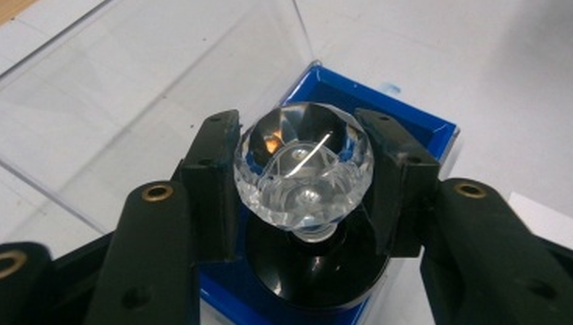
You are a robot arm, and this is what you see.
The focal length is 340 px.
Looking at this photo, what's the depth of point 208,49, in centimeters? approx. 22.4 centimeters
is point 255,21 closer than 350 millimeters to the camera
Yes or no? yes
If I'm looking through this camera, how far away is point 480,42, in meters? approx. 0.220 meters
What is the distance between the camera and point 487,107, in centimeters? approx. 19.5 centimeters
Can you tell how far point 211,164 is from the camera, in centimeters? approx. 8.0 centimeters
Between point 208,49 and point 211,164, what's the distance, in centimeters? approx. 16.6 centimeters
